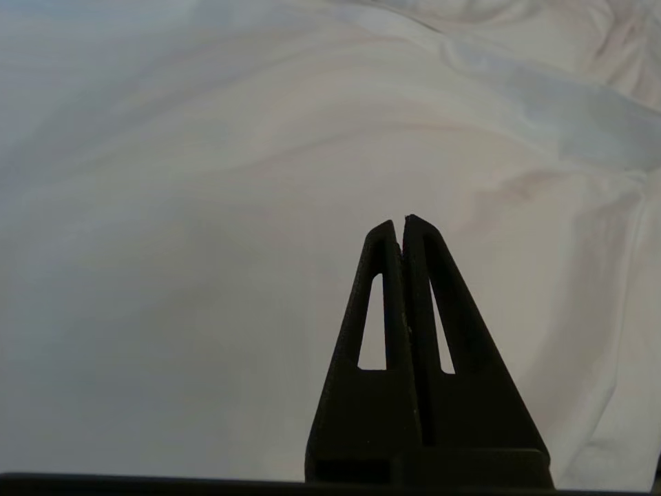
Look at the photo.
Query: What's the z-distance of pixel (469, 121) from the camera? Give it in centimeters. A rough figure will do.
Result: About 35 cm from the camera.
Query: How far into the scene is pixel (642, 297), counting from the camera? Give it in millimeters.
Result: 393 mm, roughly.
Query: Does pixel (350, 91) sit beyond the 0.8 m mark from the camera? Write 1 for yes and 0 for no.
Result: 0
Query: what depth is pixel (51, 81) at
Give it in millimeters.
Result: Pixel (51, 81) sits about 293 mm away.
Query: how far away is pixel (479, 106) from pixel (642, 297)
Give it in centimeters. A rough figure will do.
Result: ~24 cm
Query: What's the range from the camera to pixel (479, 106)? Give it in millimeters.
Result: 357 mm or so.
